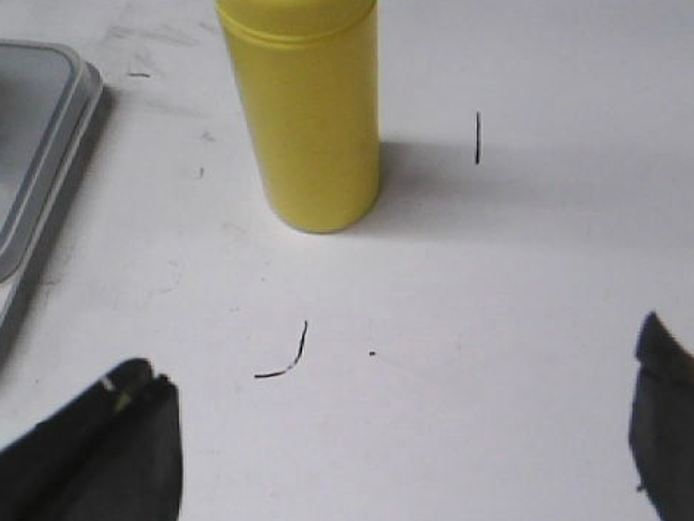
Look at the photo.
Q1. The spot at (279, 300) and the spot at (370, 60): which of them is farther from the lens? Answer in JSON.
A1. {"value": "spot at (279, 300)"}

Q2. Need depth of the spot at (200, 304) from the camera. I need it in cm. Answer in JSON.
A2. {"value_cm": 36.7}

Q3. Less than 27 cm from the camera: is that where the spot at (386, 278) is? Answer in JSON.
A3. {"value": false}

Q4. What's the distance from my viewpoint to the spot at (56, 458)? I need it in cm. Answer in JSON.
A4. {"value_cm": 8.6}

Q5. Give me the direct distance from the spot at (200, 304) to the spot at (266, 451). I need it in cm. Answer in JSON.
A5. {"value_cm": 8.1}

Q6. what depth is the spot at (266, 451) at
I need it in cm. Answer in JSON.
A6. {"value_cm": 33.2}

Q7. From this vantage point, how far off is the spot at (3, 335)? I need it in cm. Answer in JSON.
A7. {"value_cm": 35.2}

Q8. Please determine how far apart the spot at (3, 335) and the spot at (370, 60) are. I need it in cm. Answer in JSON.
A8. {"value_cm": 21.5}

